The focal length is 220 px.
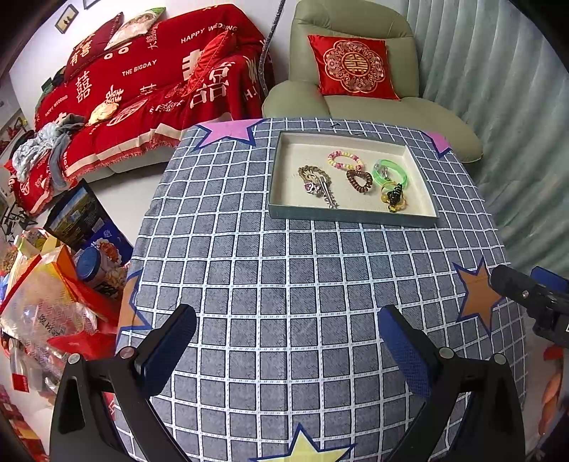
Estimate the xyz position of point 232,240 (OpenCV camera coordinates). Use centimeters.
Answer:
(-8.4, -0.4, 33.1)

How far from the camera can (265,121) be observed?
0.511m

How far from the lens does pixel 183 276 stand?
11.90 inches

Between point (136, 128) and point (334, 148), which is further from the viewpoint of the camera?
point (136, 128)

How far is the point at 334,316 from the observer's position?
10.74 inches

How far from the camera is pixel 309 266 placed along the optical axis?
308mm

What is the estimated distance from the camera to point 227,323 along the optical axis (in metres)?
0.270

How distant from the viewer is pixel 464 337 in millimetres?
240

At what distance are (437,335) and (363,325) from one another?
124 mm

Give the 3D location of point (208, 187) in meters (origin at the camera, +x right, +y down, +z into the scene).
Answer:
(-0.149, -0.107, 0.391)

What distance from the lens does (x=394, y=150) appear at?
43.0cm

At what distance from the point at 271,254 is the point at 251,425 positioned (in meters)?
0.241

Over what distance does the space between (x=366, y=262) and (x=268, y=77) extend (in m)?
1.392

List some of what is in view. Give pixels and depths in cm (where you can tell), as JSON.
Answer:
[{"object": "brown coil hair tie", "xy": [359, 181]}, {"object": "shallow grey tray", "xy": [350, 218], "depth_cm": 33.4}, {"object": "silver clip", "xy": [325, 191], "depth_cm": 36.7}, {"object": "red-covered sofa", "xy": [149, 85], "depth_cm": 98.6}, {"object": "green armchair", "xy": [355, 82], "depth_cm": 79.4}, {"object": "tablecloth", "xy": [284, 278], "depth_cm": 30.1}]

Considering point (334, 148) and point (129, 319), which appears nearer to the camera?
point (129, 319)

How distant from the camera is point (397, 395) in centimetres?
21.2

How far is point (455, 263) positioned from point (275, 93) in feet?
2.682

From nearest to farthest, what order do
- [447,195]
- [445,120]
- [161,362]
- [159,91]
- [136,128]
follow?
[161,362] < [447,195] < [445,120] < [136,128] < [159,91]
